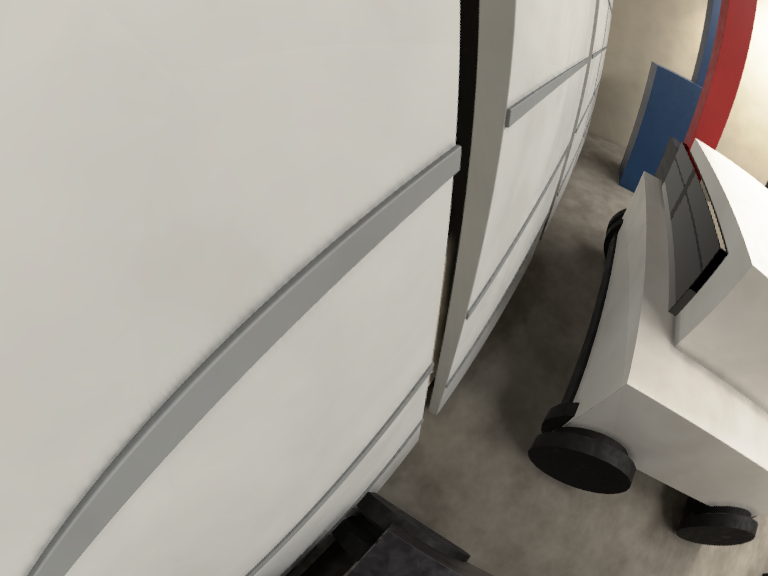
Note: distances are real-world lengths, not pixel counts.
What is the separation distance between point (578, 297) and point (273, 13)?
2352mm

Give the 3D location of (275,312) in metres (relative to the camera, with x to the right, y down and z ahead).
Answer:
(-0.065, 0.015, 0.179)

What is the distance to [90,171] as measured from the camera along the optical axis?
0.07m

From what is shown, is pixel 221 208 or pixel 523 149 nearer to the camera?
pixel 221 208

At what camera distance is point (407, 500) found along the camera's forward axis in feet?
4.20

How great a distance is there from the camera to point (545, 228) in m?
2.15

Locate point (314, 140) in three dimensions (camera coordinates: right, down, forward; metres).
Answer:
(-0.037, -0.078, 0.150)

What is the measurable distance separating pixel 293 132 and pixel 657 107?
381.4cm

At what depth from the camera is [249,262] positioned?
0.507 ft

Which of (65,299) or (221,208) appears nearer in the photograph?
(65,299)

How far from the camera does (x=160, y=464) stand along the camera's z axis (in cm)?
14.7

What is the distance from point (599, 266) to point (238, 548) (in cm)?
270.8

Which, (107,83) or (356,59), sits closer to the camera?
(107,83)

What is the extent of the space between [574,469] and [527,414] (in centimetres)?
47.4

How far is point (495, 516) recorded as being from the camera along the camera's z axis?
117.7cm

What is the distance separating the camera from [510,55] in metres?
0.30

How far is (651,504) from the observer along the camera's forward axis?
997 mm

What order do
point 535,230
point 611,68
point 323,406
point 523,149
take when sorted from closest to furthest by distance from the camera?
point 323,406 < point 523,149 < point 535,230 < point 611,68

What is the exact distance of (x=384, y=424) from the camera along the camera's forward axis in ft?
1.96

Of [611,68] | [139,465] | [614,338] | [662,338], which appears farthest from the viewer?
[611,68]

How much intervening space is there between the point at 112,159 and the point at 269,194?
81mm

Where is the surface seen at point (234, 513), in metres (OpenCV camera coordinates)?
(-0.166, 0.251, 0.255)

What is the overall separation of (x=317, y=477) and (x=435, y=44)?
0.56 m
